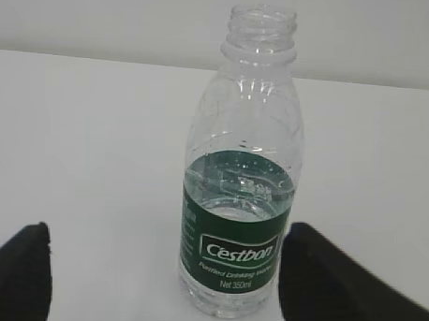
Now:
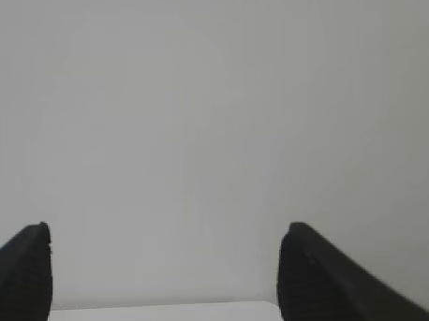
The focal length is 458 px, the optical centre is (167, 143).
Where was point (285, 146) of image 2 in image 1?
out of view
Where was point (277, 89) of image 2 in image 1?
out of view
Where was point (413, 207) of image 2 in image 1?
out of view
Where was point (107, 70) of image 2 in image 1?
out of view
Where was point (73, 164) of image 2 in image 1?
out of view
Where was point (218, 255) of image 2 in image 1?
[411, 11]
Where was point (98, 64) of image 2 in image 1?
out of view
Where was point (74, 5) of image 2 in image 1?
out of view
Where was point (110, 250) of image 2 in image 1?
out of view
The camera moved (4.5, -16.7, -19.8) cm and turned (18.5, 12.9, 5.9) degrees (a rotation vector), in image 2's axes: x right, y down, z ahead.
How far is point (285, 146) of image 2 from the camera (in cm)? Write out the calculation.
Match in image 1: out of view, so can't triangulate
Depth by eye ~ 66.2 cm
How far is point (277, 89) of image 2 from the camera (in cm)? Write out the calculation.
Match in image 1: out of view, so can't triangulate
Depth by eye ~ 63.6 cm
